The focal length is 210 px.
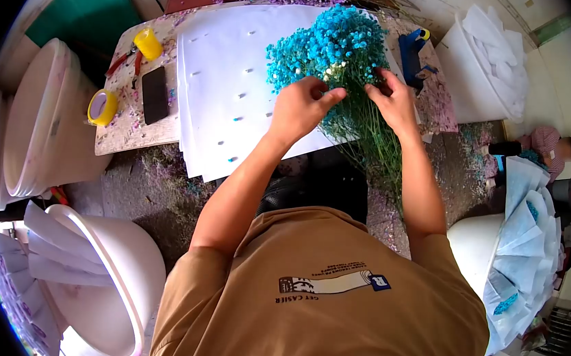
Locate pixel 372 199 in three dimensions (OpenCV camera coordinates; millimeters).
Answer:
(498, 125, 1145)

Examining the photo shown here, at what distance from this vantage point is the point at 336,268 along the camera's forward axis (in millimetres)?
264

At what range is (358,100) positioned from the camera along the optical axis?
382 mm

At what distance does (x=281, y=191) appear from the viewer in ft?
1.491

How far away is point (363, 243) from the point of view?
1.144ft

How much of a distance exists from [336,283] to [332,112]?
301 mm

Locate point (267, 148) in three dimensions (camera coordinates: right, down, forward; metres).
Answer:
(-0.025, -0.041, 0.296)

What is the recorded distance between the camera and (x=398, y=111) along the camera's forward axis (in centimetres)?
32.0

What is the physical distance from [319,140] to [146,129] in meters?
0.450

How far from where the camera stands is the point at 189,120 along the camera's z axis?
44.5cm

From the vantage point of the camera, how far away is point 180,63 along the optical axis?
1.481 feet

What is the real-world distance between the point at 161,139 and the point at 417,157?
1.883ft

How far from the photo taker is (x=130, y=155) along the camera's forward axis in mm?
1039

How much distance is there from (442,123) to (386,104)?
0.422 m

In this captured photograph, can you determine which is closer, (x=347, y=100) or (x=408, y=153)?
(x=408, y=153)

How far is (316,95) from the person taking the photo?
35.0 cm

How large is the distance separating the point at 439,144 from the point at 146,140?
173.4cm

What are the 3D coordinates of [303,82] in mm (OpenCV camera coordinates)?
(26, -146, 299)

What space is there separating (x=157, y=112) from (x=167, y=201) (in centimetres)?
74.9
